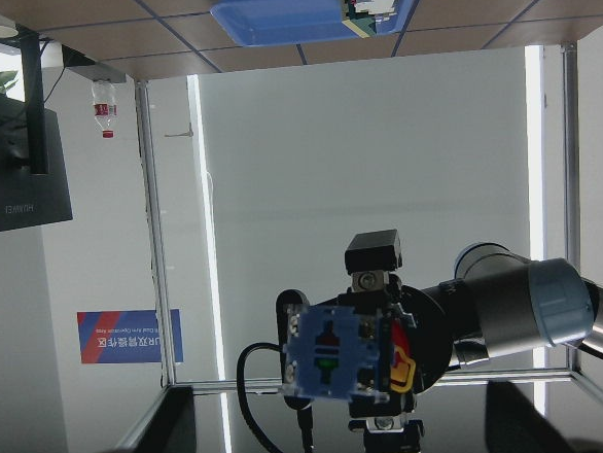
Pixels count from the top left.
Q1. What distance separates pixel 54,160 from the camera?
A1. 129.5 cm from the camera.

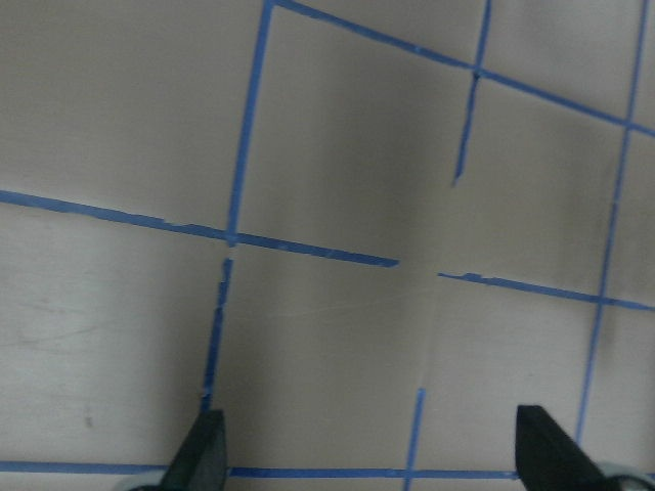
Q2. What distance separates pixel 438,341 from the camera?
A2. 55.4 cm from the camera.

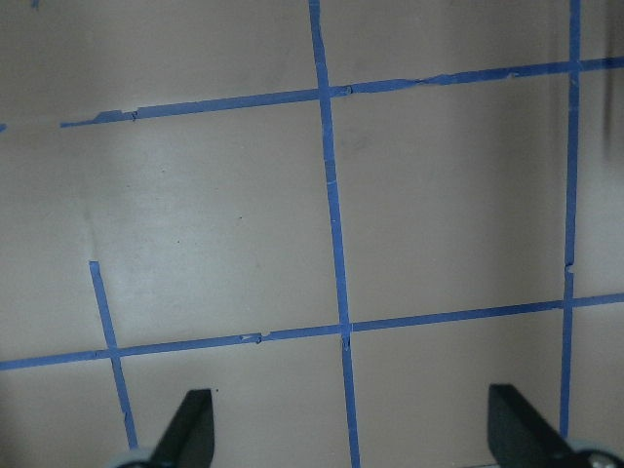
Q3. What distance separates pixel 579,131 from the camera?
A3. 43.9 cm from the camera.

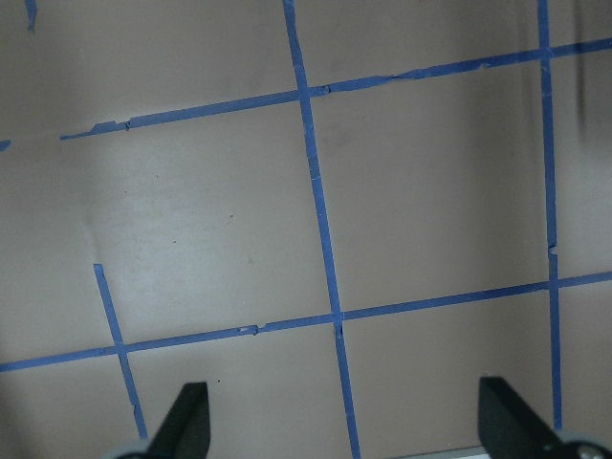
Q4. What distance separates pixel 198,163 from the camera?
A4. 45.4 cm from the camera.

